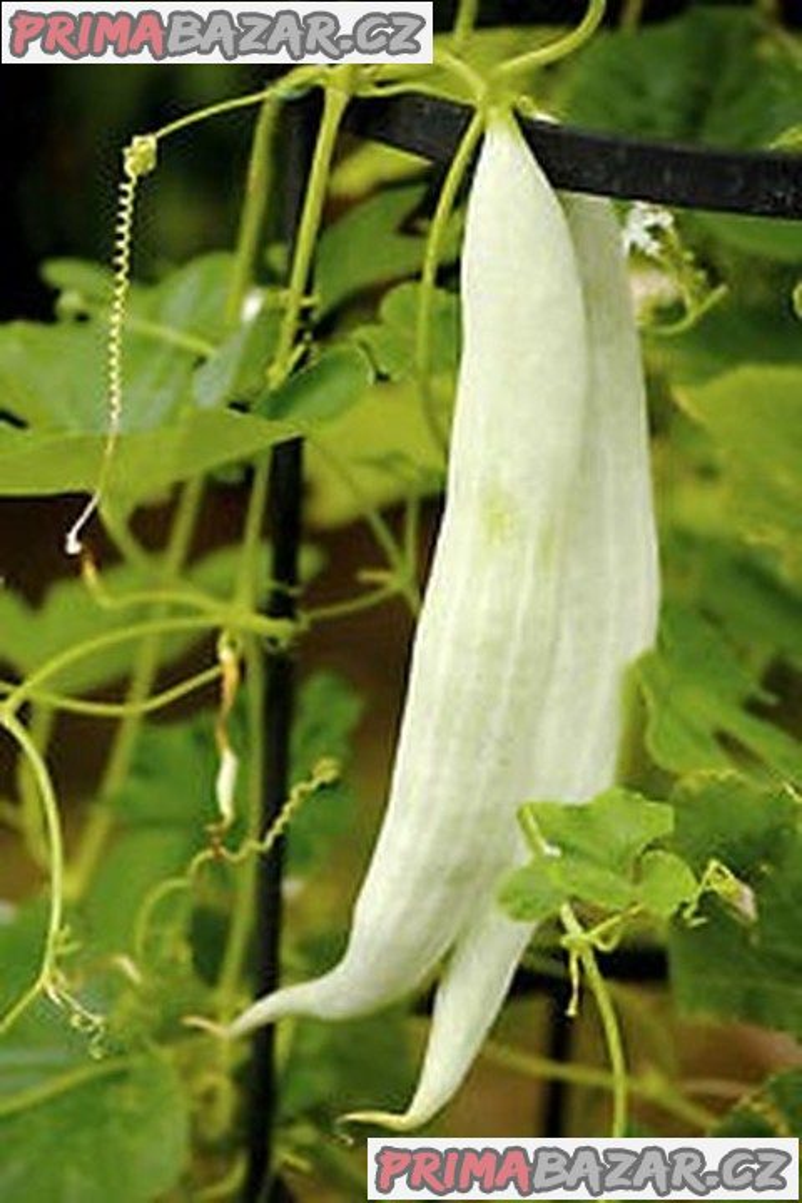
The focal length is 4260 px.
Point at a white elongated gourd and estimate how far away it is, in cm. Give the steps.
Position in the image: (510, 619)
Endpoints: (401, 1128), (585, 201)
Size in the image = √((585 - 401)² + (1128 - 201)²) = 945 px
True size ≈ 35.1 cm
Distance = focal length × true size / size in the image = 4260 × 35.1 / 945 = 158.2 cm
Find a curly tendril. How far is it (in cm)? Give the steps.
Position in the image: (122, 251)
Endpoints: (76, 555), (146, 134)
Size in the image = √((146 - 76)² + (555 - 134)²) = 427 px
True size ≈ 16.0 cm
Distance = focal length × true size / size in the image = 4260 × 16.0 / 427 = 159.6 cm
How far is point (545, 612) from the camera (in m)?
1.566
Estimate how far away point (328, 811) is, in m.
2.040
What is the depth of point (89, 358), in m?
1.814
